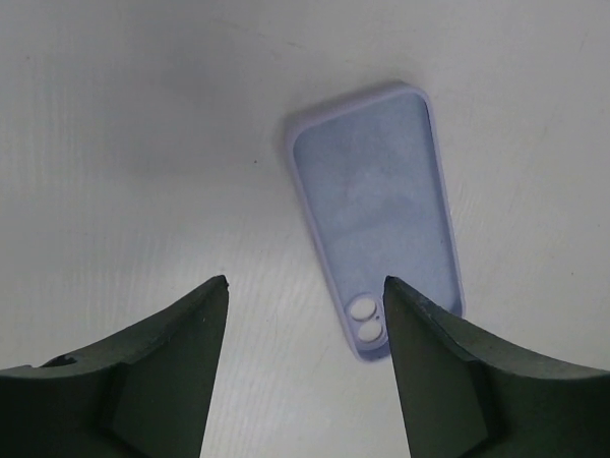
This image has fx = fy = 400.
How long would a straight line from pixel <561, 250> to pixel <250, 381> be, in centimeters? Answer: About 21.7 cm.
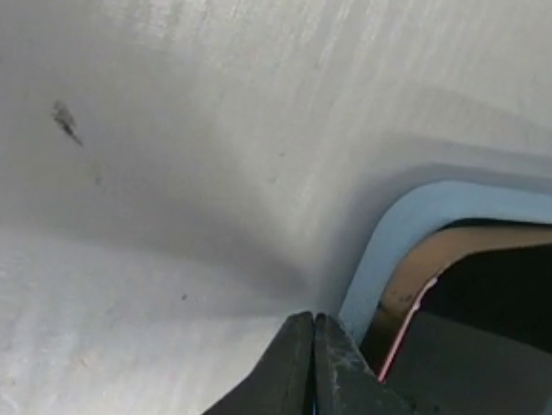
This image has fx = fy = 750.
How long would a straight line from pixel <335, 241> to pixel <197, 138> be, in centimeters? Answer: About 3.9 cm.
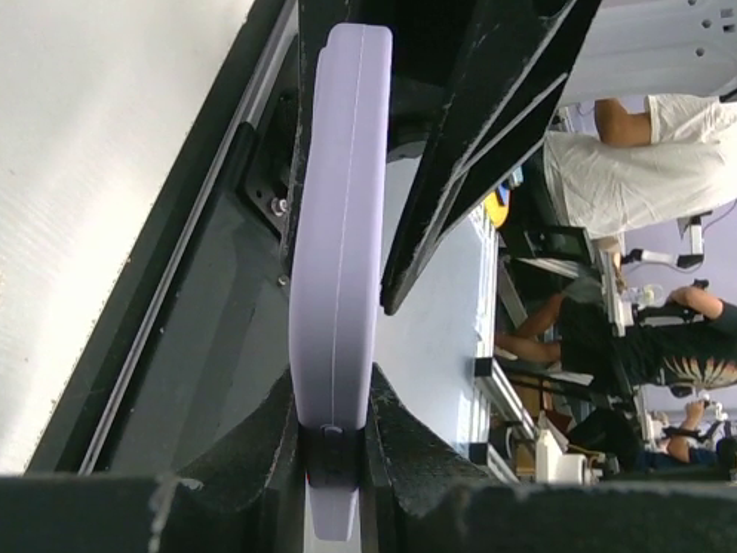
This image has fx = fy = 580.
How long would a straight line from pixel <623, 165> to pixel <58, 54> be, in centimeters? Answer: About 192.6 cm.
